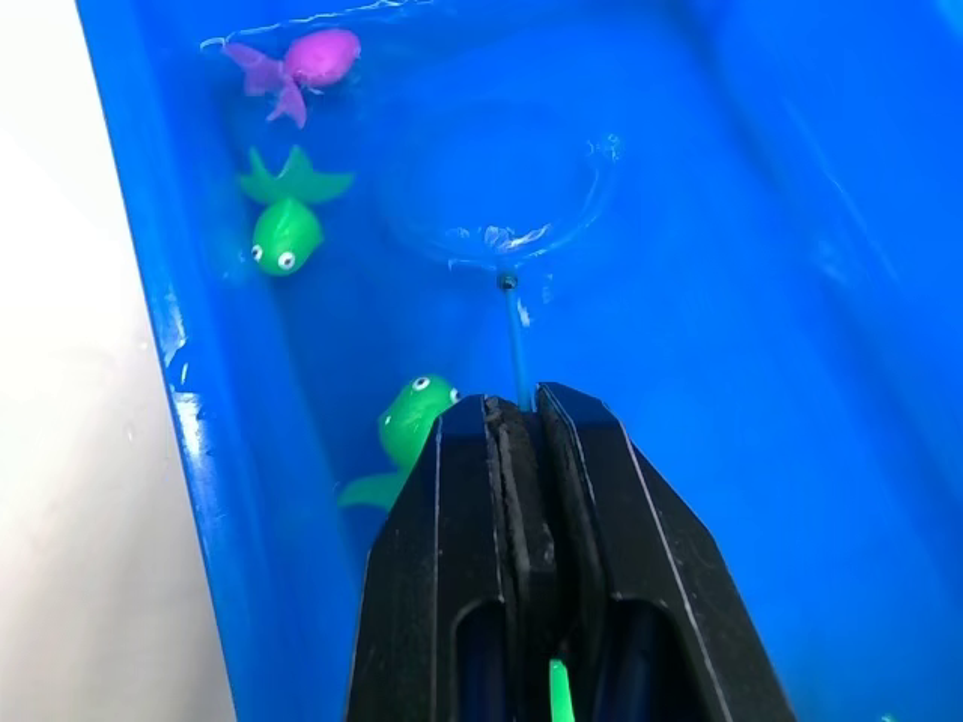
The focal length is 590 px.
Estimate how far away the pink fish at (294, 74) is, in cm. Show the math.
Real size: about 2.7 cm
Endpoints: (291, 45), (302, 127)
Size in the image = sqrt((302 - 291)^2 + (127 - 45)^2) = 83 px
Distance from the camera = focal length * real size / size in the image = 590 * 2.7 / 83 = 19.2 cm
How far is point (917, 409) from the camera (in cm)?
15.9
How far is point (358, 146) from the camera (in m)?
0.184
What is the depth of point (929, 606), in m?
0.149
